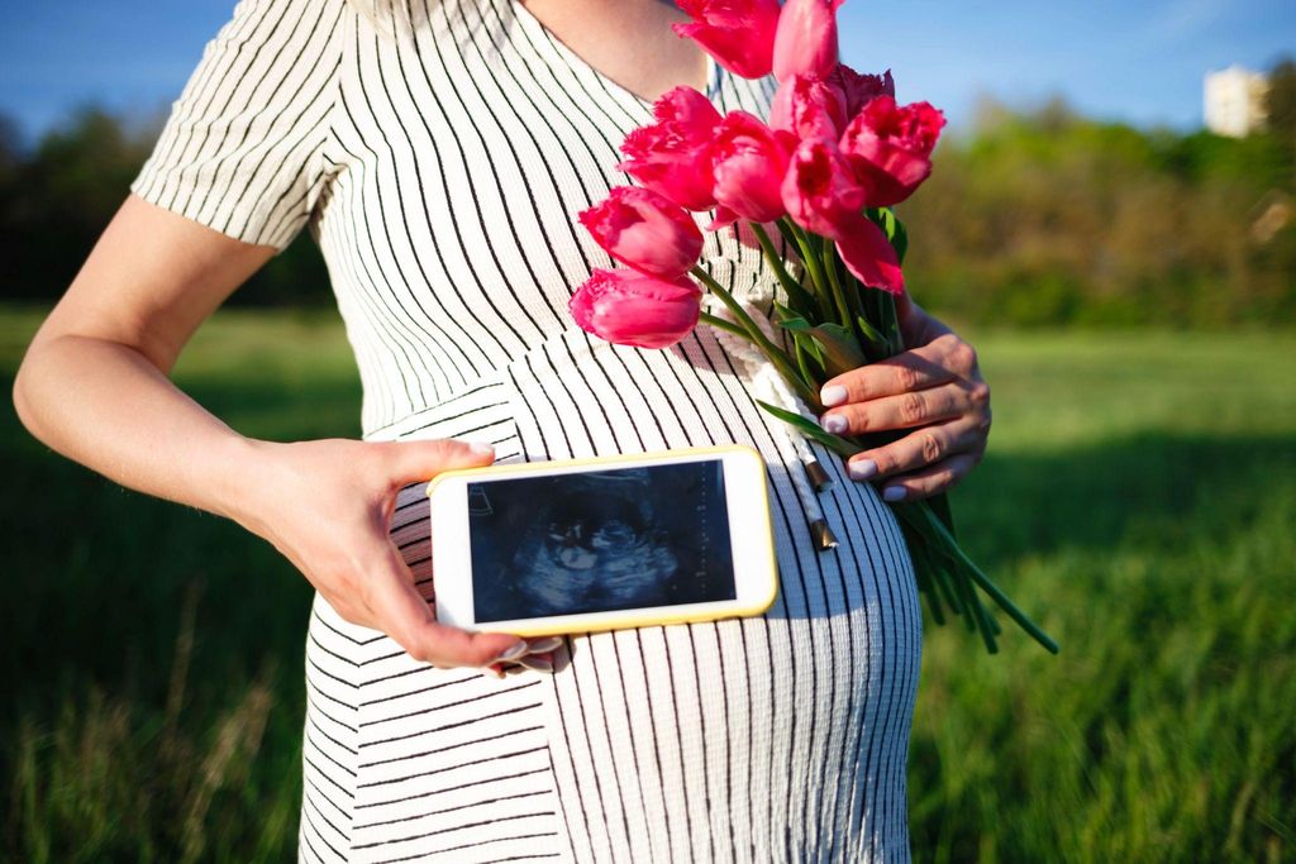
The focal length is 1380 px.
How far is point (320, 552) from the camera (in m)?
0.53
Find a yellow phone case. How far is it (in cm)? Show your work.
Position in the image: (635, 457)
Opposite edges: (433, 478), (777, 569)
Span in pixels = √((777 − 433)² + (569 − 478)²) = 356 px
True span ≈ 14.1 cm
Distance = focal length × true span / span in pixels = 1380 × 14.1 / 356 = 54.7 cm
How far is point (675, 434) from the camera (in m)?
0.59
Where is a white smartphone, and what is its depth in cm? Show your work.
Position in the image: (604, 543)
Opposite edges: (433, 553), (770, 530)
Span in pixels = √((770 − 433)² + (553 − 530)²) = 338 px
True span ≈ 13.3 cm
Distance = focal length × true span / span in pixels = 1380 × 13.3 / 338 = 54.3 cm
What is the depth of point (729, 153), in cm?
50.2
